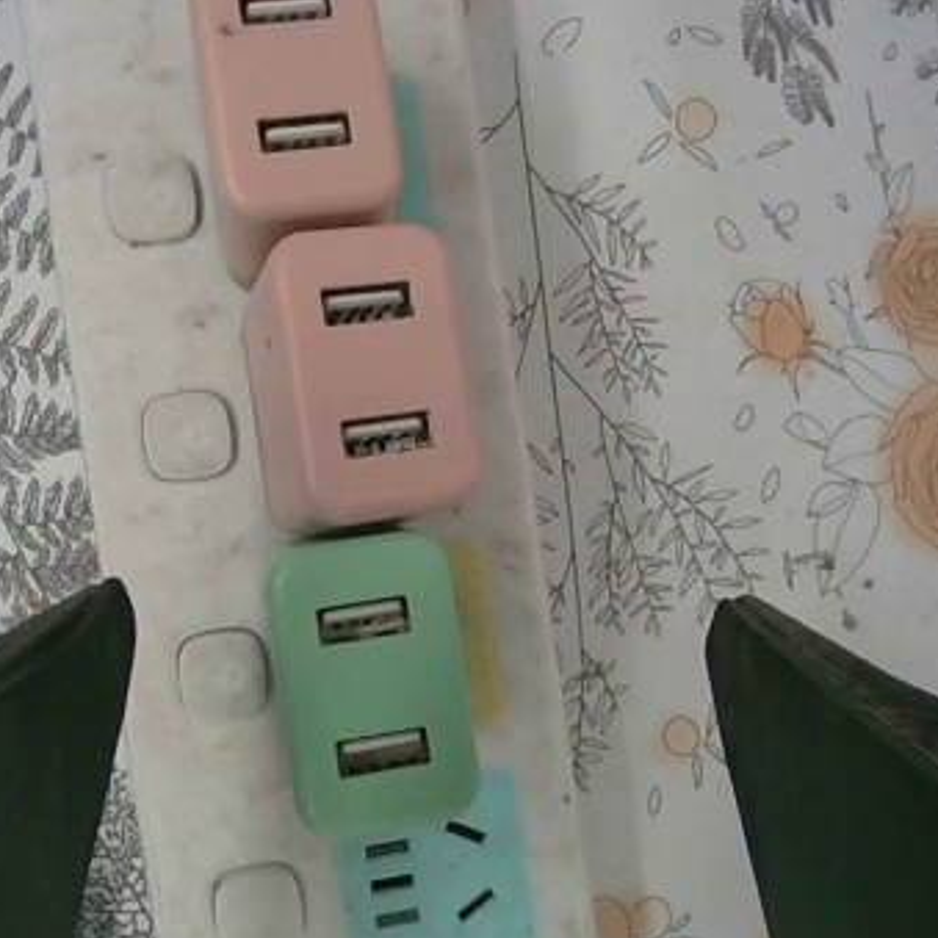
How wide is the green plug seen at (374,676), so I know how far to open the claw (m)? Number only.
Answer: 0.026
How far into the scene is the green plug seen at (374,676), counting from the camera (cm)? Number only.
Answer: 14.7
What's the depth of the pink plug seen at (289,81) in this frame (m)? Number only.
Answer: 0.147
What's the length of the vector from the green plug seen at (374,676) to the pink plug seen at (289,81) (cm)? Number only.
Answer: 8.1
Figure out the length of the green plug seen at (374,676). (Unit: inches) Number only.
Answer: 1.6
